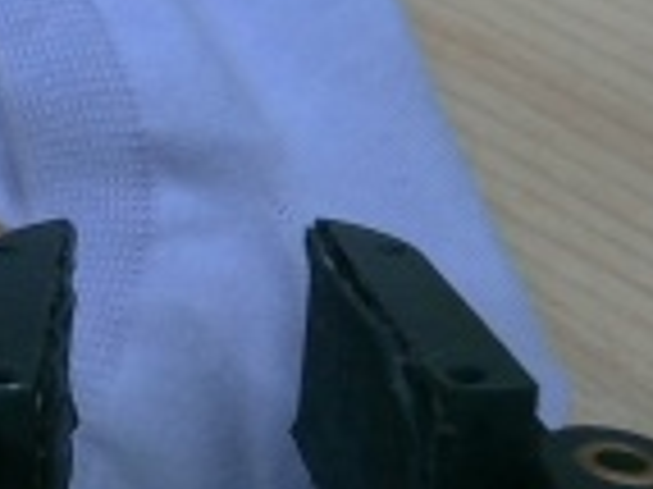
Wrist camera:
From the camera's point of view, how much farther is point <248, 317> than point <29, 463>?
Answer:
It's 61 mm farther away.
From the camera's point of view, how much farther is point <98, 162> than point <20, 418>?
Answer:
It's 61 mm farther away.
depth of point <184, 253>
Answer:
Point <184, 253> sits about 133 mm away.
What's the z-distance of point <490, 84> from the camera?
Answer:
I'd estimate 165 mm.
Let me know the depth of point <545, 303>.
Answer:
Maybe 148 mm.
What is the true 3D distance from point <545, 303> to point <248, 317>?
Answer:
Estimated: 43 mm.
